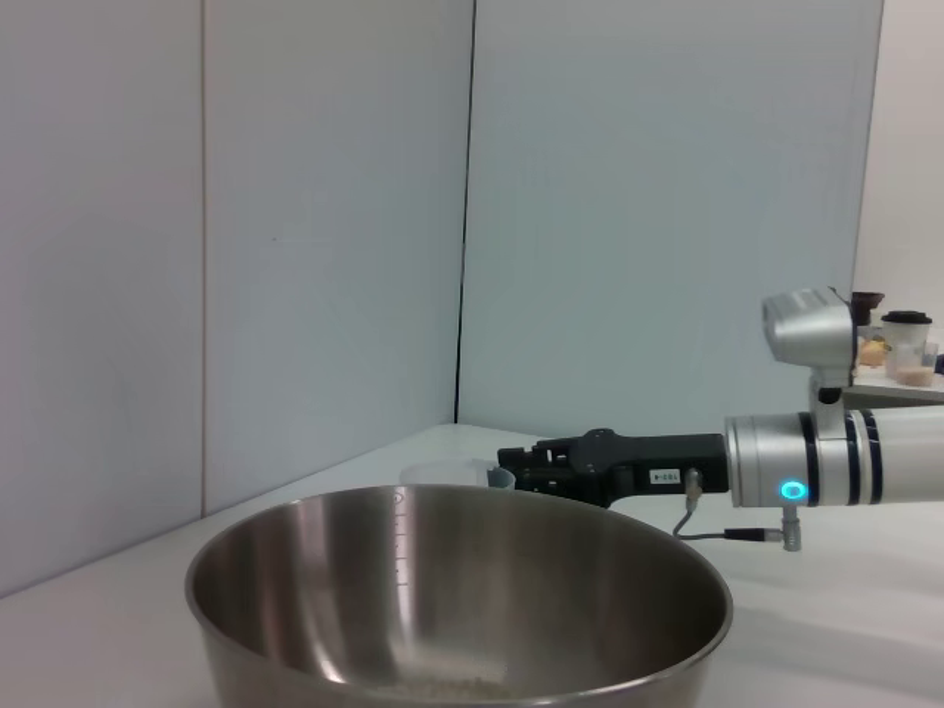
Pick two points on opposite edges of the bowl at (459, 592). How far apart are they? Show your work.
True size ≈ 21.6 cm
Opposite edges: (186, 596), (730, 596)
Size in pixels = 730 - 186 = 544 px
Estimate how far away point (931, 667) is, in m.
0.50
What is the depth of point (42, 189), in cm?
52.3
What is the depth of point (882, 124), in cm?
269.8
